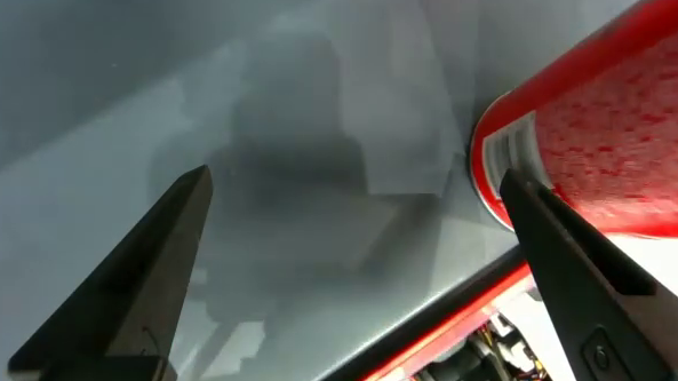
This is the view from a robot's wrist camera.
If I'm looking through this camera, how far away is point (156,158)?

Approximately 15 cm

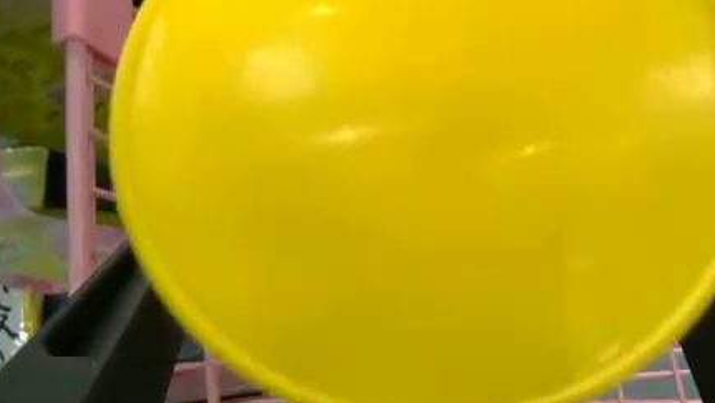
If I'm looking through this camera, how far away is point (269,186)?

Approximately 6 cm

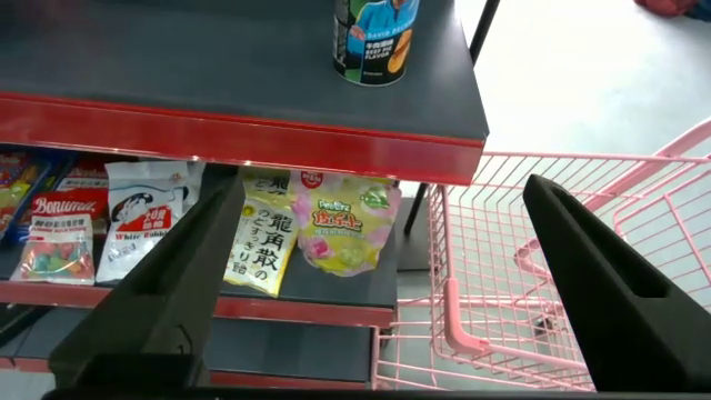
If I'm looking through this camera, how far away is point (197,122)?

Approximately 28 cm

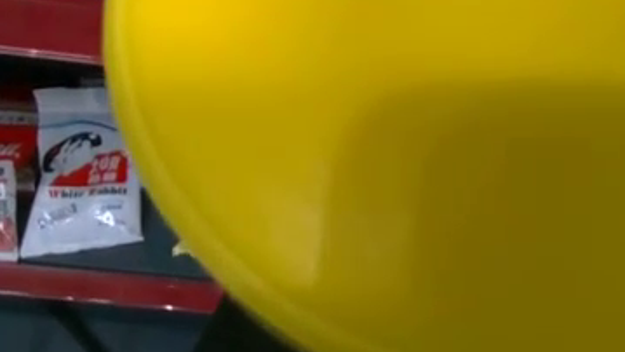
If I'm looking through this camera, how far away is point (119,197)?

Approximately 73 cm

